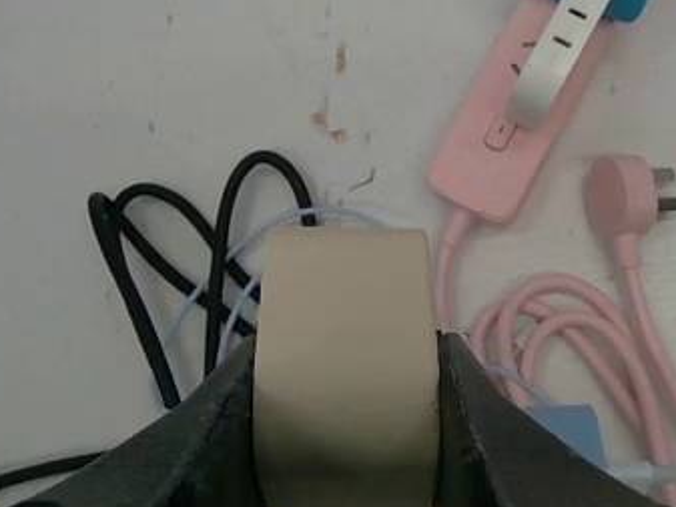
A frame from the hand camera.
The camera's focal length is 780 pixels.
Prompt: Quick one: the spot at column 289, row 397 nearer the lens than the spot at column 213, row 195? Answer in JSON.
Response: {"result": true}

Prompt: how far is the spot at column 303, row 1 from the spot at column 289, row 397 in real life
In inches, please. Answer in JSON.
Response: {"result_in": 13.0}

Prompt: How far is the spot at column 418, row 243 from me, looking through this camera? In inches, please. Answer in JSON.
Response: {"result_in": 5.3}

Prompt: What is the depth value of the spot at column 580, row 383? In inches, please. Answer in JSON.
Response: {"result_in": 13.4}

Prompt: Which of the spot at column 650, row 151 or the spot at column 303, row 1 is the shorter distance from the camera? Answer in JSON.
Response: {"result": "spot at column 650, row 151"}

Prompt: Is the spot at column 177, row 393 less than 10 inches out from the lens? Answer in JSON.
Response: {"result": false}

Prompt: What's the straight distance from the spot at column 213, row 195 over to the spot at column 580, row 383? In inches, please. Answer in JSON.
Response: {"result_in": 7.9}

